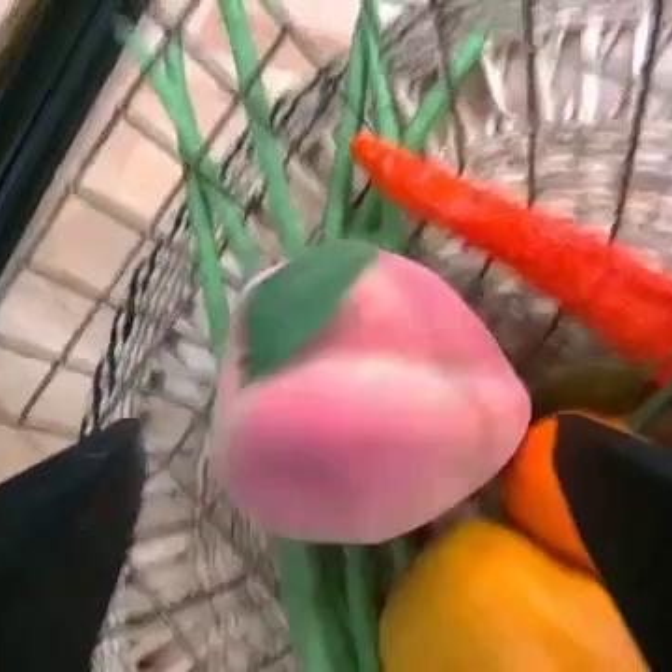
in-plane offset from the gripper's centerline to the red-orange carrot at (570,252) ... 5.9 cm right, then 2.1 cm up
fingertips to the red-orange carrot at (570,252) along approach axis ... 5.8 cm
